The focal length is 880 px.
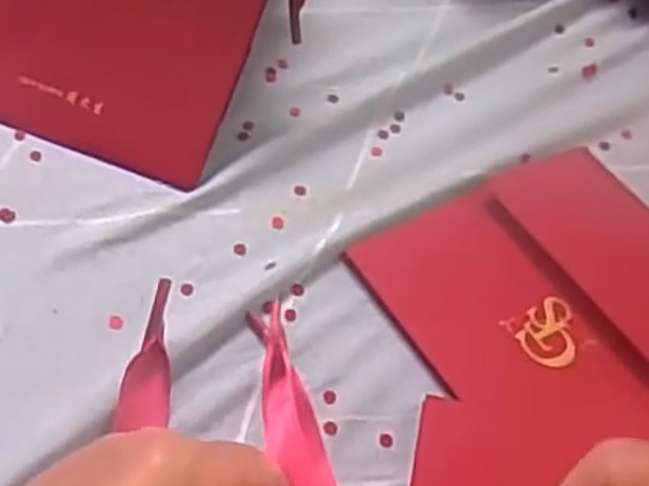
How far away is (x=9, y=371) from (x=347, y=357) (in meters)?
0.129

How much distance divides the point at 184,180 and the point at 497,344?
146mm

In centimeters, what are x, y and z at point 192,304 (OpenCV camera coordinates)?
(-5.2, 2.4, 34.2)

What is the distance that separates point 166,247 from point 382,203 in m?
0.098

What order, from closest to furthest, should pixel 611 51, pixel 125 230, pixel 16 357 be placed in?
pixel 16 357 → pixel 125 230 → pixel 611 51

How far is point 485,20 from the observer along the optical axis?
0.486 m

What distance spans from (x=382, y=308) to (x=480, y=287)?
43 mm

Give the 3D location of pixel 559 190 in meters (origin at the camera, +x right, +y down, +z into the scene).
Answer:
(0.100, -0.022, 0.407)

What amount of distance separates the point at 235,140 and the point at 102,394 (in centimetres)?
14.5

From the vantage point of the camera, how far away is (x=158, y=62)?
1.277 feet

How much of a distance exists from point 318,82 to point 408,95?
0.044 m

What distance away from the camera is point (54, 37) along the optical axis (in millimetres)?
389

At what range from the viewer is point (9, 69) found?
15.26 inches

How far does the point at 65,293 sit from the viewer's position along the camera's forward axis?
0.339 metres

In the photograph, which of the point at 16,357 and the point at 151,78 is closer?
the point at 16,357

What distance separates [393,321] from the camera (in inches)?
14.08

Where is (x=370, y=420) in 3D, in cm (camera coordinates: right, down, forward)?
(1.6, 6.6, 33.1)

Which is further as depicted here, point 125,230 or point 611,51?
point 611,51

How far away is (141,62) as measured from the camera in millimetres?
389

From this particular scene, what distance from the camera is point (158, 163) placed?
1.252ft

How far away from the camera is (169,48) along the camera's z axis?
1.279ft

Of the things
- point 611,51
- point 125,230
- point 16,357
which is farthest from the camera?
point 611,51
